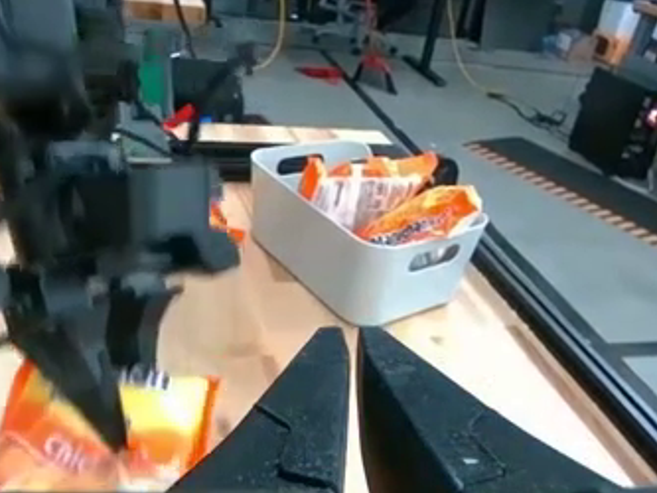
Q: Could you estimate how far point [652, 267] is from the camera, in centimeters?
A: About 266.9 cm
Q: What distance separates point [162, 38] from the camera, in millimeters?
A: About 1660 mm
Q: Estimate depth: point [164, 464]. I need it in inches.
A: About 11.5 in
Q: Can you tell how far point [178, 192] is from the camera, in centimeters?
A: About 29.3 cm
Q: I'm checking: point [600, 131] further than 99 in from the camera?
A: Yes
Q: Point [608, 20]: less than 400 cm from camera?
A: No
